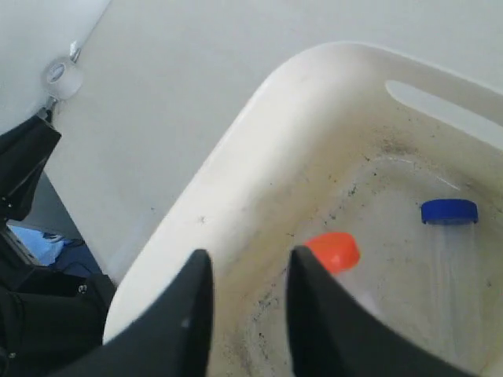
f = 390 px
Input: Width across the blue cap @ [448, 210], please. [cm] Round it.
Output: 2
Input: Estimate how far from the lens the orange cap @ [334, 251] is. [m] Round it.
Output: 0.31
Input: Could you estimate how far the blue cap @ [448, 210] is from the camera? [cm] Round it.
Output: 27
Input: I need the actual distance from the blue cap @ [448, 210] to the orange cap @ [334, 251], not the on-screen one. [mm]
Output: 87
